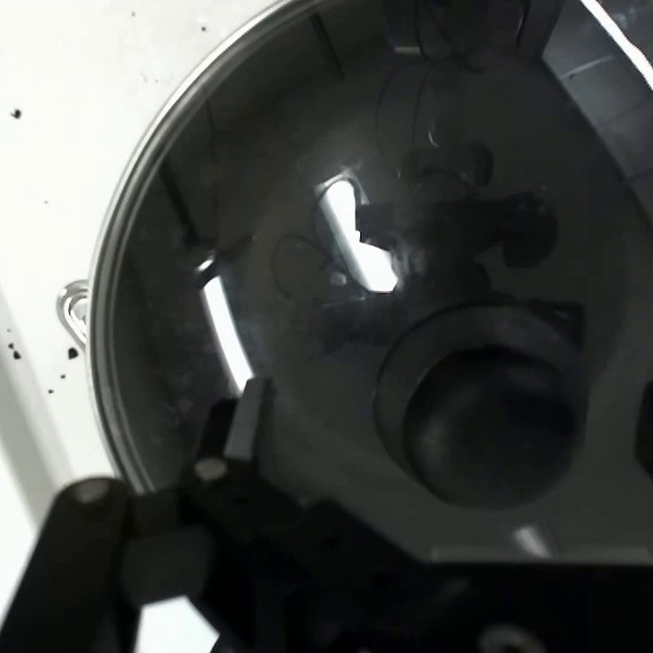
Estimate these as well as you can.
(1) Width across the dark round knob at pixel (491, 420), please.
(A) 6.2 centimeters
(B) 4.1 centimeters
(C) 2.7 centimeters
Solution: (B)
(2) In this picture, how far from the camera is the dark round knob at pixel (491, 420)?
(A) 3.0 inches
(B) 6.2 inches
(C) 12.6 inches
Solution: (B)
